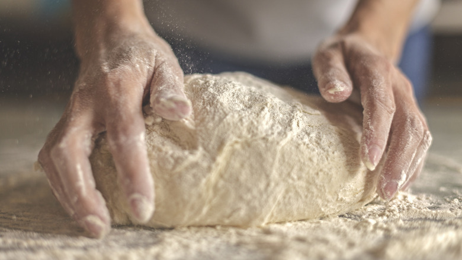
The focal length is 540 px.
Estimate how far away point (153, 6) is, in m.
0.43
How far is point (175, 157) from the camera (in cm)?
35.0
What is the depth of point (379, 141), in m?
0.38
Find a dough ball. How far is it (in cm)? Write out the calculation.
Pixel: (247, 158)
Endpoints: (93, 167), (358, 148)
Size in the image = √((358 − 93)² + (167 − 148)²) = 266 px
Real size ≈ 18.0 cm
Depth = focal length × real size ÷ size in the image = 540 × 18.0 ÷ 266 = 36.5 cm
